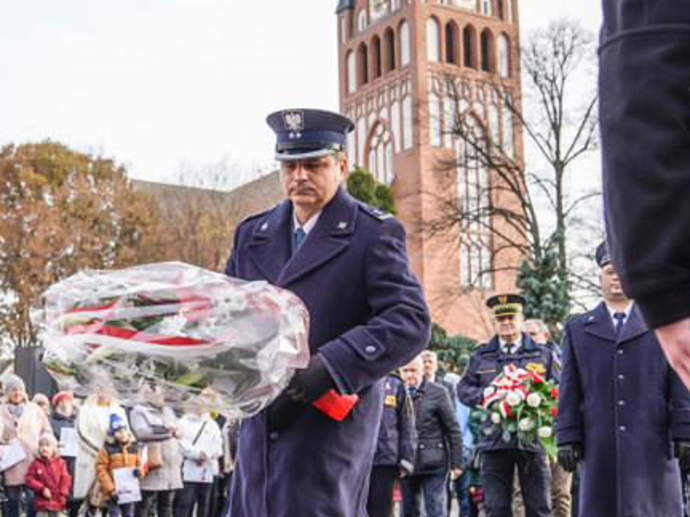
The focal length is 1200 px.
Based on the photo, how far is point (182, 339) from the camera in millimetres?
3200

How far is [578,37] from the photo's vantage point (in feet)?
138

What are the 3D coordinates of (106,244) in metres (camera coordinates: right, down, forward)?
(-8.40, -0.50, 41.81)

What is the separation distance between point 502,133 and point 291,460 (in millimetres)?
61601

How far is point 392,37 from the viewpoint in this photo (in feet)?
234

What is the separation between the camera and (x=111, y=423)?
14.1 m

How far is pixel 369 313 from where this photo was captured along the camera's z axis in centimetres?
429

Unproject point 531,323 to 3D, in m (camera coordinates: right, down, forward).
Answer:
(1.81, 0.65, 12.21)

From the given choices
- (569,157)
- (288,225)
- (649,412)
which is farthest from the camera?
(569,157)

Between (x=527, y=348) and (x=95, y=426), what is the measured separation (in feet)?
18.2

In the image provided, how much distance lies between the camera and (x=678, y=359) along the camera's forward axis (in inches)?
88.1

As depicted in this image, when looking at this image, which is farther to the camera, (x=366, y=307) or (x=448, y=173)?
(x=448, y=173)

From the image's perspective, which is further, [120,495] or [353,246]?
[120,495]

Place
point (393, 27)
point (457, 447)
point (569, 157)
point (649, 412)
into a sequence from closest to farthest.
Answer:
point (649, 412) < point (457, 447) < point (569, 157) < point (393, 27)

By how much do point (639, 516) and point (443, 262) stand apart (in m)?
53.4

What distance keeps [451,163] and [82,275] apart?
43.8 meters

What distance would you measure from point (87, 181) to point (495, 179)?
2577 centimetres

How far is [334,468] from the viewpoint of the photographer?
397cm

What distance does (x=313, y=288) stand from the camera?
4246 mm

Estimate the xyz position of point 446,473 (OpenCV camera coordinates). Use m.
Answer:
(1.09, 2.35, 13.25)

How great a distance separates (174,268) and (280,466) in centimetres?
90

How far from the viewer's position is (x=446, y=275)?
5954cm

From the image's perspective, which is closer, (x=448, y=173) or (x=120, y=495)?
(x=120, y=495)
